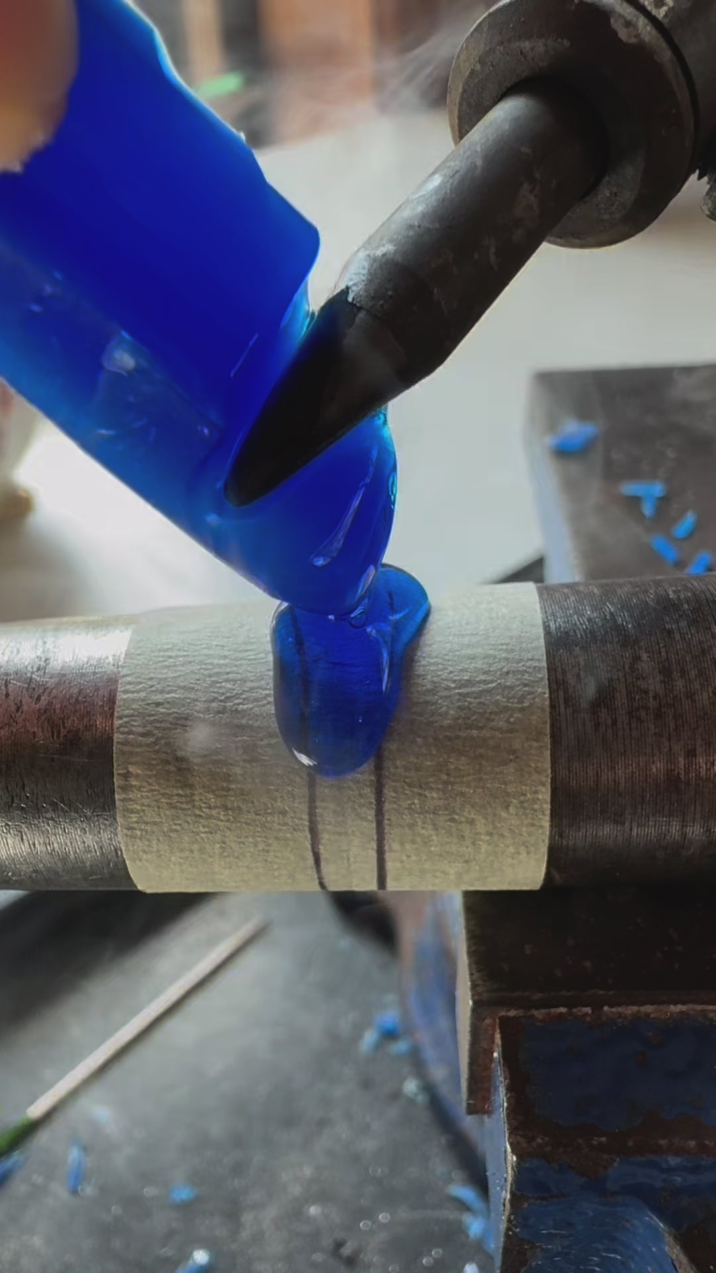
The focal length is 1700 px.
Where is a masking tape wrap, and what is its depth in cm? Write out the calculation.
Pixel: (341, 825)
Edges: (115, 772), (547, 752)
Size in pixels = √((547 − 115)² + (772 − 752)²) = 432 px
Actual size ≈ 2.4 cm
Distance = focal length × actual size ÷ size in pixels = 1700 × 2.4 ÷ 432 = 9.4 cm
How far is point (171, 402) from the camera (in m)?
0.079
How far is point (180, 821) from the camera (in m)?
0.095
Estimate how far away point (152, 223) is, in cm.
7.7
